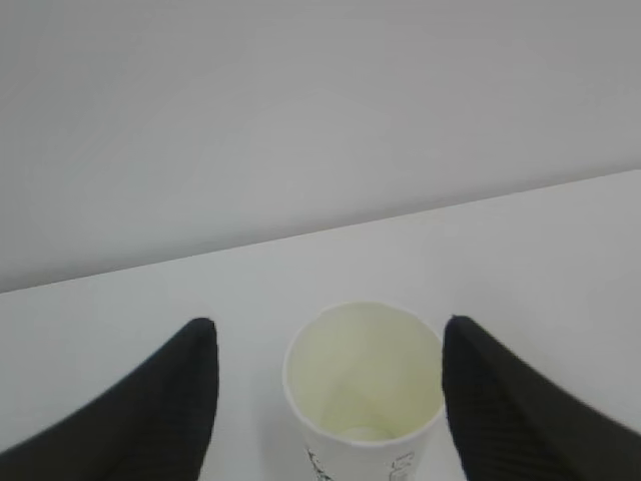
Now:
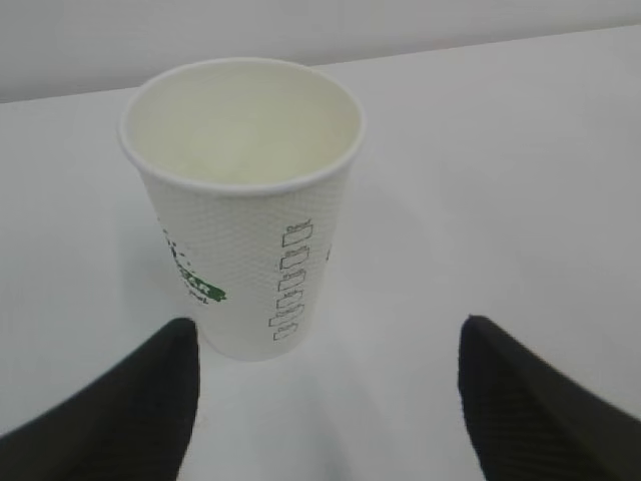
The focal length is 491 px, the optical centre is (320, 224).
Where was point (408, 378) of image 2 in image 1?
out of view
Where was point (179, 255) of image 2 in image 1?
[315, 459]
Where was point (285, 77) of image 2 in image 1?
[390, 315]
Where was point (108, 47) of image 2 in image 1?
[239, 215]
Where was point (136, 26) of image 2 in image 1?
[261, 199]
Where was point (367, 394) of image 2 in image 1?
out of view
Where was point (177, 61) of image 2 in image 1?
[290, 220]
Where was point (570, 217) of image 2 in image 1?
out of view
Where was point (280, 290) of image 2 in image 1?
out of view
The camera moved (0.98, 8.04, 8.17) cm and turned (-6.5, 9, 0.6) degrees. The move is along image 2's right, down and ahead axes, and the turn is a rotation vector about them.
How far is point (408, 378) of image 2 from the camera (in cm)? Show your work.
Match in image 1: out of view, so can't triangulate
Estimated depth ≈ 23.4 cm
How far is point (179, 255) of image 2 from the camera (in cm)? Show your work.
Match in image 1: (315, 459)
Lens distortion: small
Corrected for the turn = (315, 459) rotated by (6.5, -9, -0.6) degrees = (241, 397)
Disparity in y = 397 - 255 = 142 px
Pixels from centre = 397 - 224 = 173 px
Depth = (focal length * move down - pixels from centre * move ahead) / disparity = (491 * 8.04 - 173 * 8.17) / 142 = (3947.64 - 1413.41) / 142 = 2534.23 / 142 = 17.8 cm
